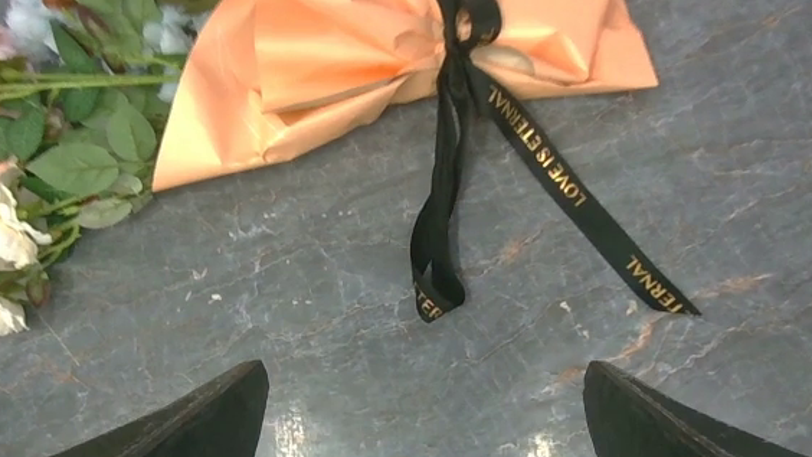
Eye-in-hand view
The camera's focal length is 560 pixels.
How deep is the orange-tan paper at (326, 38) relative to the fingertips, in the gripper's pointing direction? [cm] Around 30.9 centimetres to go.
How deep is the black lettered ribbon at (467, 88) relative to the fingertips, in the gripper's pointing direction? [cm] Around 29.6 centimetres to go.
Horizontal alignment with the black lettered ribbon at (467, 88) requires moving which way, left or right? Right, judging by the image.
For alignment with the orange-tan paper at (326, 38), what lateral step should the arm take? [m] 0.069 metres left.
